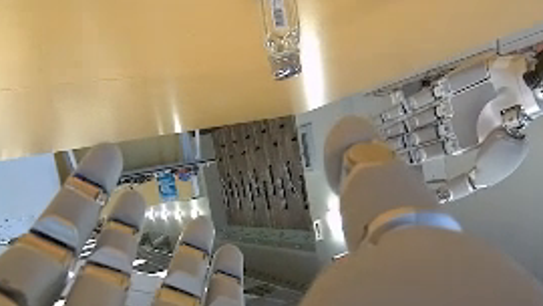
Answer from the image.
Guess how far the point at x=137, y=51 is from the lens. Approx. 66.0 centimeters
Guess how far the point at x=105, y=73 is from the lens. Approx. 72.7 centimeters
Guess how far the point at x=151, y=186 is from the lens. Approx. 545.7 centimeters
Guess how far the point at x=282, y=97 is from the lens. Approx. 138.0 centimeters
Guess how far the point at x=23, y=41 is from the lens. Approx. 52.3 centimeters
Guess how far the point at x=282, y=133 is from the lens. Approx. 735.9 centimeters
